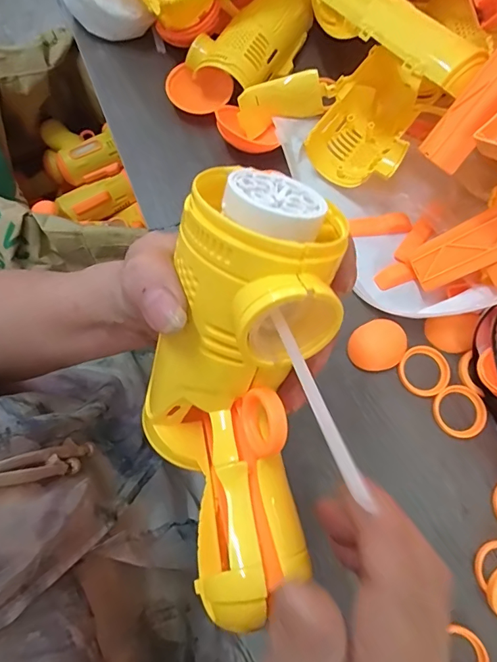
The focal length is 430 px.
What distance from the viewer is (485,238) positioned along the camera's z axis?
0.892 ft

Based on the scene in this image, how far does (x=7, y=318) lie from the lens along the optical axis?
262 millimetres

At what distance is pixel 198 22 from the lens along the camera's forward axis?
348mm

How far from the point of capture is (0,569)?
18.1 cm

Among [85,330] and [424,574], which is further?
[85,330]

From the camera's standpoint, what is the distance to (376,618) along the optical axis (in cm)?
12.3

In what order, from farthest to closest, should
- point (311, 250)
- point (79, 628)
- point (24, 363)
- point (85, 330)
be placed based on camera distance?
point (24, 363) > point (85, 330) > point (79, 628) > point (311, 250)

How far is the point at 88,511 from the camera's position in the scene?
0.24m

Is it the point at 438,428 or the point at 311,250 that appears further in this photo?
the point at 438,428

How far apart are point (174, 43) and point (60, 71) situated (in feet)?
1.09

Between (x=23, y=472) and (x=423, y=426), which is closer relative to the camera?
(x=23, y=472)

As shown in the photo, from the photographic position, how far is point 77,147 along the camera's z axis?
650 millimetres

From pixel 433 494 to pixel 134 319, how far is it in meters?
0.22

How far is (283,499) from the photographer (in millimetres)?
165

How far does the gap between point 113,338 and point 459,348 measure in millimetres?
240

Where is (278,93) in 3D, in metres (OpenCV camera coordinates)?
(0.023, -0.182, 0.322)

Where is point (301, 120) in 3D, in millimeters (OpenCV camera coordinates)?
(43, -170, 339)

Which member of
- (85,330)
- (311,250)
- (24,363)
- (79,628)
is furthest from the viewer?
(24,363)

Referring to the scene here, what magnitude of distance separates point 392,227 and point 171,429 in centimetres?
23.8

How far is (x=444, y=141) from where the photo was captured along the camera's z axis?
26.0 cm

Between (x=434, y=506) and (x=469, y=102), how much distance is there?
254mm

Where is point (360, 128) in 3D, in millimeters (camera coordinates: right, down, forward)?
(91, -164, 341)

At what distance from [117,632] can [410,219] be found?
1.109 ft
